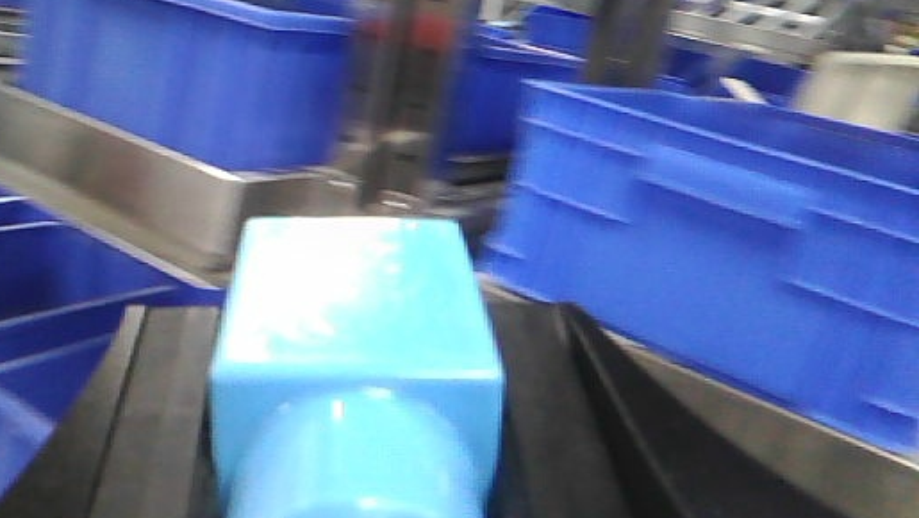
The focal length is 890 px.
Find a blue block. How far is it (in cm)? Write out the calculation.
Pixel: (357, 354)
Opposite edges: (211, 402), (500, 402)
Apparent span = 500 - 211 = 289 px
Actual span ≈ 3.1 cm
Depth = focal length × actual span / apparent span = 890 × 3.1 / 289 = 9.5 cm
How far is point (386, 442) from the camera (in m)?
0.088
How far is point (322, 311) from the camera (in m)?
0.103
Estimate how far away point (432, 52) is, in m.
0.810
